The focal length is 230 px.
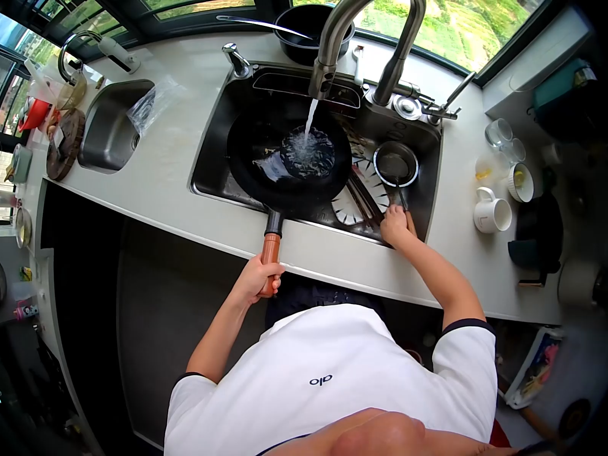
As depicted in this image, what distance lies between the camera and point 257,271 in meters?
0.41

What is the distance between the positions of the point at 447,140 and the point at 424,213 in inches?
8.64

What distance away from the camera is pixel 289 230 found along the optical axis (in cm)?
52.5

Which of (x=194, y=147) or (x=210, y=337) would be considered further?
(x=194, y=147)

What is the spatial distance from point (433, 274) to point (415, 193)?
14.55 inches

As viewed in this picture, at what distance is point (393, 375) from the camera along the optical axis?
20.5 cm

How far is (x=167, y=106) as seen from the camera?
523 mm

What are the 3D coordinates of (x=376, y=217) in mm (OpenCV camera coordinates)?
(223, -32, 697)

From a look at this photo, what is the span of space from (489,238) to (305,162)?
22.88 inches

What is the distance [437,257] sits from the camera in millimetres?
402

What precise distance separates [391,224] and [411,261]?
11.6cm

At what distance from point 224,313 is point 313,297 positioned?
197mm

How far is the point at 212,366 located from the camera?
35.5 cm

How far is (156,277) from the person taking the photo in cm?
162.4

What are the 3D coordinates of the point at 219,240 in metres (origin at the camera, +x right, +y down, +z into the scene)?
(-0.196, 0.029, 0.520)

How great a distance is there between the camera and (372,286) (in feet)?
1.75

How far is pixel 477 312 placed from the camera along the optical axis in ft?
0.89

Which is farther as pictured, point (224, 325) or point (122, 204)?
point (122, 204)

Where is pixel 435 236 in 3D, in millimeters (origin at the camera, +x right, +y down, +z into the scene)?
(329, 22, 519)

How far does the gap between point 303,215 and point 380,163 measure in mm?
319
